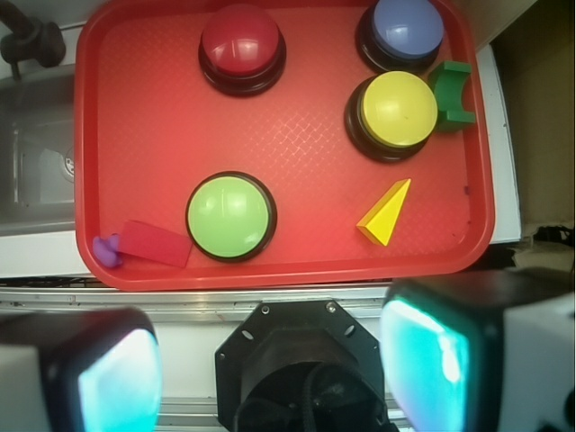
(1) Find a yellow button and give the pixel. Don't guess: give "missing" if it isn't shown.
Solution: 400,109
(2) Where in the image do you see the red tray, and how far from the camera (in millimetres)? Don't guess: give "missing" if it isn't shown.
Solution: 144,135, 294 mm
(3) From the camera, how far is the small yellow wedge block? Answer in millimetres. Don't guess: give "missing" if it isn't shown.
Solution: 267 mm
